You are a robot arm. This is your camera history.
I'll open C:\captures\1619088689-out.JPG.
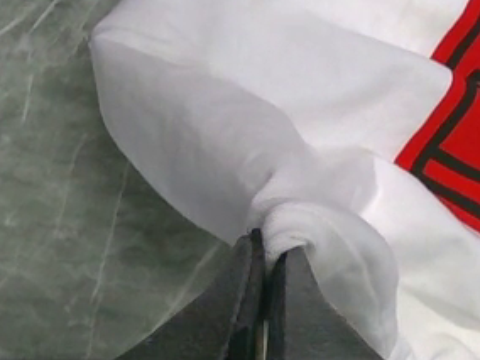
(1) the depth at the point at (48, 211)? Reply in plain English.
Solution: About 28 cm from the camera.
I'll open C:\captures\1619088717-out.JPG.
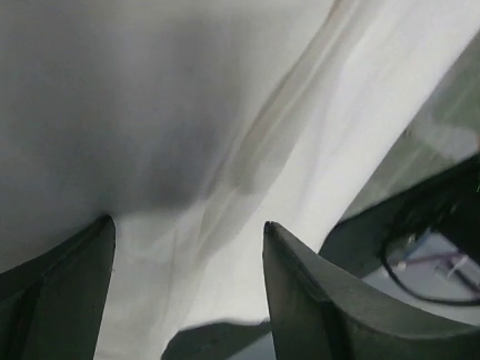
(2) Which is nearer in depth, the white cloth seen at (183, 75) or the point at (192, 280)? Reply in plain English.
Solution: That's the white cloth seen at (183, 75).
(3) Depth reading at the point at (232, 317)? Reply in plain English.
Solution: Estimated at 26 cm.
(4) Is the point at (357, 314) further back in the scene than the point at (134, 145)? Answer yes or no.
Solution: no
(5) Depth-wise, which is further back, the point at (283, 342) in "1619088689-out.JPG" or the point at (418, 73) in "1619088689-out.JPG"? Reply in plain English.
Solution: Looks like the point at (418, 73) in "1619088689-out.JPG".
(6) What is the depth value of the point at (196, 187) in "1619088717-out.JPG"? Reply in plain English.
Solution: Its depth is about 16 cm.
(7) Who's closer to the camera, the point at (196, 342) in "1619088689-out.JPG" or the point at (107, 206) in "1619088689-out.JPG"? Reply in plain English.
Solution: The point at (196, 342) in "1619088689-out.JPG" is nearer.
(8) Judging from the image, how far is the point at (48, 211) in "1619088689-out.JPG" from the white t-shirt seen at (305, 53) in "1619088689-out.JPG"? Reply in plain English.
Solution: Close to 13 cm.
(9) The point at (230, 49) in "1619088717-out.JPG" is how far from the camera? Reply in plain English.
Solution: 13 cm, roughly.
